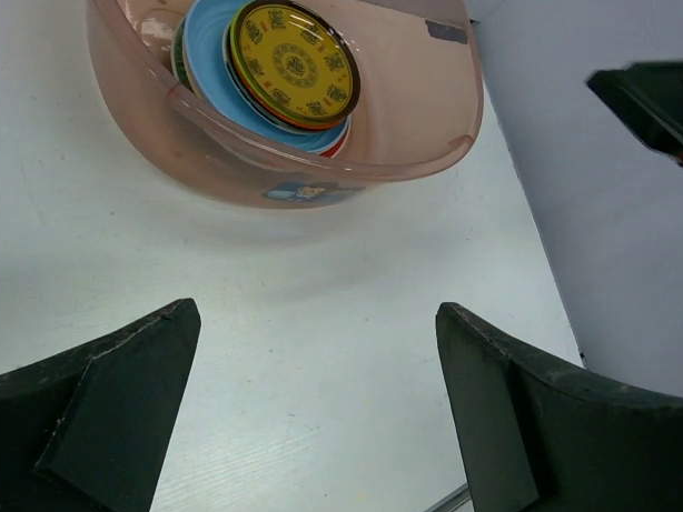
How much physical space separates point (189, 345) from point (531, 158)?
0.81 meters

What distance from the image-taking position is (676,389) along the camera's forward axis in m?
0.69

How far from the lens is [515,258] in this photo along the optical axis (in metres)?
0.72

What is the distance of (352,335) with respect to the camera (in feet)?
1.64

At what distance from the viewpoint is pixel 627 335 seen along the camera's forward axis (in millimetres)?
737

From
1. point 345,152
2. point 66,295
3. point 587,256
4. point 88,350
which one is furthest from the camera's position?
point 587,256

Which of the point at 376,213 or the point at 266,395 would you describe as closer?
the point at 266,395

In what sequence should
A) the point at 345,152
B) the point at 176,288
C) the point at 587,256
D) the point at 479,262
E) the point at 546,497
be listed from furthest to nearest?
the point at 587,256, the point at 479,262, the point at 345,152, the point at 176,288, the point at 546,497

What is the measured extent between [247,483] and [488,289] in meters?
0.44

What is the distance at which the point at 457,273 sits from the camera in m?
0.63

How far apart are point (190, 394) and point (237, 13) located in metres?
0.38

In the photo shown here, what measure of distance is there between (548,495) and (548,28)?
0.88 metres

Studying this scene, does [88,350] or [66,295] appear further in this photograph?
[66,295]

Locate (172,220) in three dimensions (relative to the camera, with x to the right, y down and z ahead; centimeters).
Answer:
(-16.5, -3.5, 42.2)

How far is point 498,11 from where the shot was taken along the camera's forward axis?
829 millimetres

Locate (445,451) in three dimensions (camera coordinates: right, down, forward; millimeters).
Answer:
(127, 239, 530)

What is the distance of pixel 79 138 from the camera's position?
0.39 metres

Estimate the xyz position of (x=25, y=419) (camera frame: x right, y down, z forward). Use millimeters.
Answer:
(-50, 26, 67)

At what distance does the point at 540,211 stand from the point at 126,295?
72.5cm

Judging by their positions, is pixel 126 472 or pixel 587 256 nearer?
pixel 126 472

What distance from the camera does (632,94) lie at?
275 mm

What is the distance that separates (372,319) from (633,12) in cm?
61.6

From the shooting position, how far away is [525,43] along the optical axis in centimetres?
79.9
